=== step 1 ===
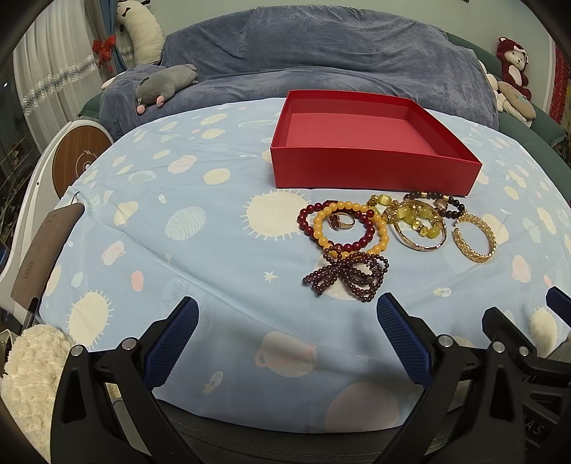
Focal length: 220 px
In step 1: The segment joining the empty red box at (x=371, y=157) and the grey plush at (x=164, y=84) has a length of 1.164 m.
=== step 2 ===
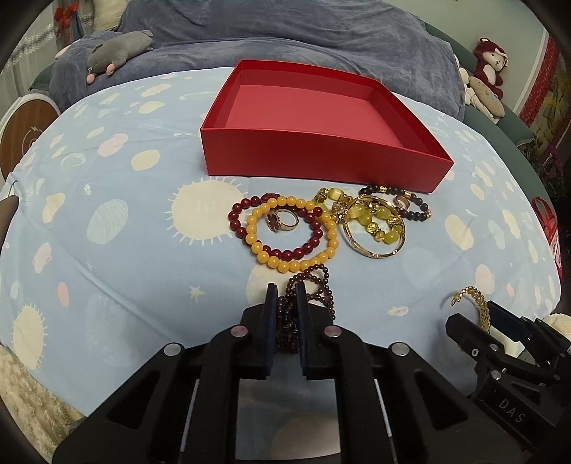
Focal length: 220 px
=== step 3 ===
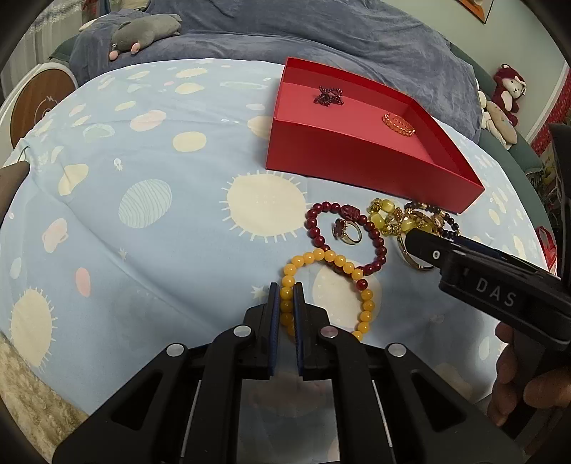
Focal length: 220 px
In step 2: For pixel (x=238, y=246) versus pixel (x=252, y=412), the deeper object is pixel (x=238, y=246).
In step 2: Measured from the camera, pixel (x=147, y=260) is 0.133 m away.
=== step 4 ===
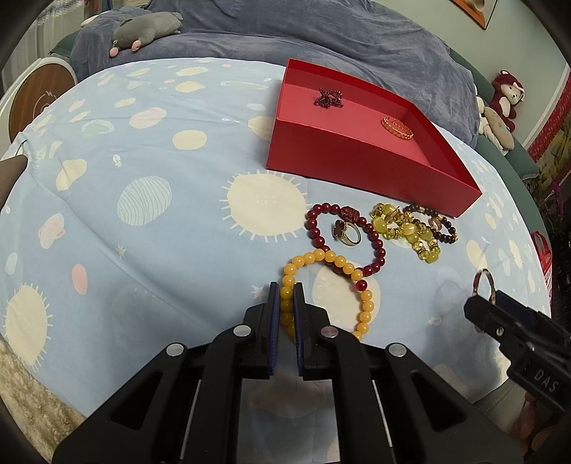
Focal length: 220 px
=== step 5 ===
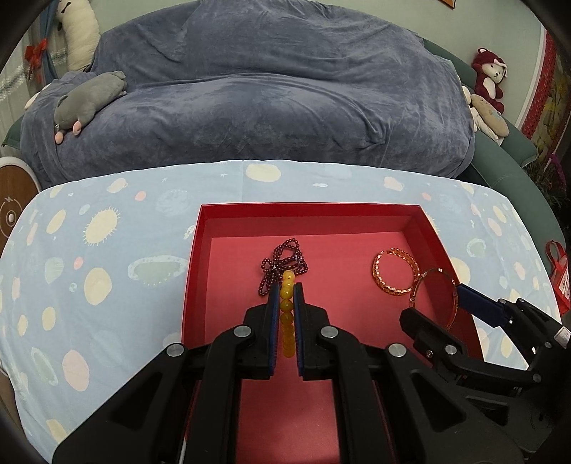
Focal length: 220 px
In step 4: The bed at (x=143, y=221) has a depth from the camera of 0.128 m.
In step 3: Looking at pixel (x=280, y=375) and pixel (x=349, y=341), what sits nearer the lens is pixel (x=349, y=341).
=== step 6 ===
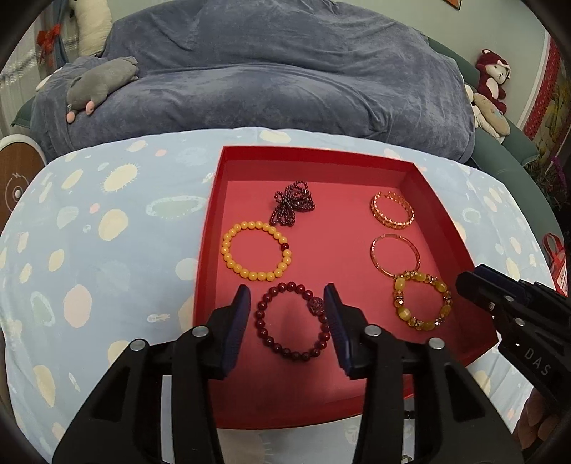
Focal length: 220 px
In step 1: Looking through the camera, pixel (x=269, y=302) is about 0.149 m away.
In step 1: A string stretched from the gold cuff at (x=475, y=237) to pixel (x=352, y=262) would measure 0.151 m.
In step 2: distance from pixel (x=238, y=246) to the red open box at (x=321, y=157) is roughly 0.097 m
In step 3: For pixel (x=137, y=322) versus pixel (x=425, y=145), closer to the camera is pixel (x=137, y=322).
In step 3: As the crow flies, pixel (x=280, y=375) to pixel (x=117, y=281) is 0.112 m.
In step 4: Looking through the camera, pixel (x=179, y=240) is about 0.129 m away.
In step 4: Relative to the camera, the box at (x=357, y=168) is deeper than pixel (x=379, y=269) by 0.025 m.
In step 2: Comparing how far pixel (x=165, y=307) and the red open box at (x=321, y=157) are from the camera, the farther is the red open box at (x=321, y=157).
